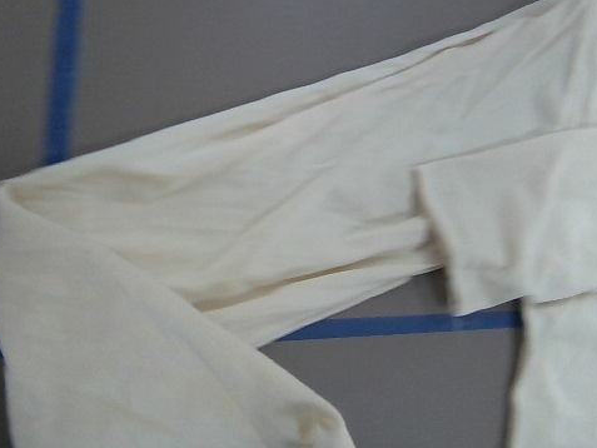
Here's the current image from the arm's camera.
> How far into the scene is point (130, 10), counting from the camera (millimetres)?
274 millimeters
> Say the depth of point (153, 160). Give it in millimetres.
273 millimeters
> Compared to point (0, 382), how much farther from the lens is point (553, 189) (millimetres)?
109 millimeters
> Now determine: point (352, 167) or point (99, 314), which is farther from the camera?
point (352, 167)
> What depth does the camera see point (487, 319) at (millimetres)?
356 millimeters
